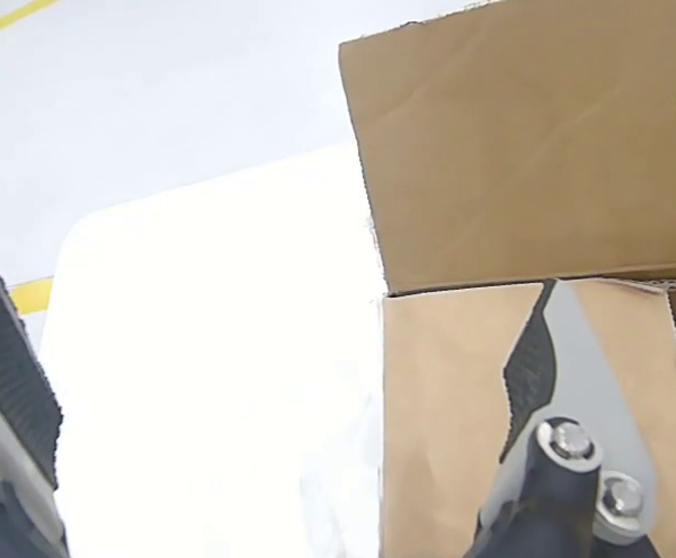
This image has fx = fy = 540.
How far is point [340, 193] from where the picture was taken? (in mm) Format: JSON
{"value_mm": 504}
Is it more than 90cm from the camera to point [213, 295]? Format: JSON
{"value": false}
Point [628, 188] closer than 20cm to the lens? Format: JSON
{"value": false}
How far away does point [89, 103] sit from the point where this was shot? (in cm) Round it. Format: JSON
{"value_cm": 167}
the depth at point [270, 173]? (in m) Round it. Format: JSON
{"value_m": 0.54}
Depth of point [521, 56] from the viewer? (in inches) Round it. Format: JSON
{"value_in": 9}
